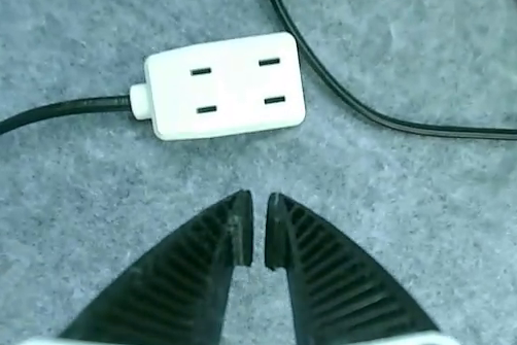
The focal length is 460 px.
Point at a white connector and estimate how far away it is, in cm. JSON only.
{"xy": [233, 85], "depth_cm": 15.0}
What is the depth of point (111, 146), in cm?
17.2
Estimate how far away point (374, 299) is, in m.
0.090
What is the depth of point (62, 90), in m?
0.168
